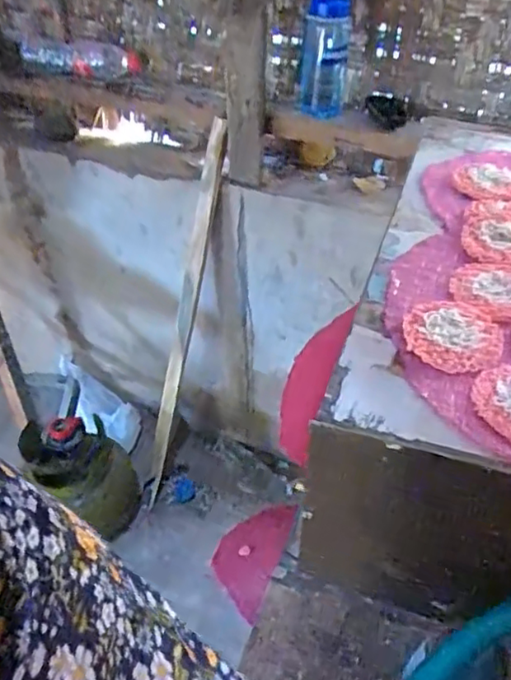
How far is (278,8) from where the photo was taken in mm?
1089

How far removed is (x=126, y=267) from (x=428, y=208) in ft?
2.776

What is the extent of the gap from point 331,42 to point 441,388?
848 mm

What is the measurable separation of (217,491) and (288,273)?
630mm

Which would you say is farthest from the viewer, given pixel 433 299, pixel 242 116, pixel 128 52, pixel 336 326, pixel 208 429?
pixel 208 429

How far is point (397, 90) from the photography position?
3.772ft

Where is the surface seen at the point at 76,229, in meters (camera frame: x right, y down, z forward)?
(-0.394, -0.243, 1.371)

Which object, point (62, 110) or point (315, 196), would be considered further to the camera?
point (62, 110)

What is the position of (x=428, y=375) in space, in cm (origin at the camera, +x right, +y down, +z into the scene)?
(13.7, 2.9, 48.3)

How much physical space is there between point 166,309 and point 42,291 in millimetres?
365

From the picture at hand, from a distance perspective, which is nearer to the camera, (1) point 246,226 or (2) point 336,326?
(2) point 336,326

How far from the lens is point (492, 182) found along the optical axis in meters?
0.717

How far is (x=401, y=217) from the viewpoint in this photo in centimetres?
67.2

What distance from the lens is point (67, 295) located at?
60.90 inches

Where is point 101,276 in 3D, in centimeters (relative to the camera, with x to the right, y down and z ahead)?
(-35.6, -14.7, 143.6)

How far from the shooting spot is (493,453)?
42.8 cm

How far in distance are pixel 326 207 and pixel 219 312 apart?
0.387m

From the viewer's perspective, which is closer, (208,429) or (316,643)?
(316,643)

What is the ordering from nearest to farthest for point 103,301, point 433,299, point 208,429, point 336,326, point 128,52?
point 433,299, point 336,326, point 128,52, point 103,301, point 208,429

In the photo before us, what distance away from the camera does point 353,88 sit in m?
1.128

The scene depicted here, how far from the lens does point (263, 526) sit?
1475 mm

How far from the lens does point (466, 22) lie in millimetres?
999

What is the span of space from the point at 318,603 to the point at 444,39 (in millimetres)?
935
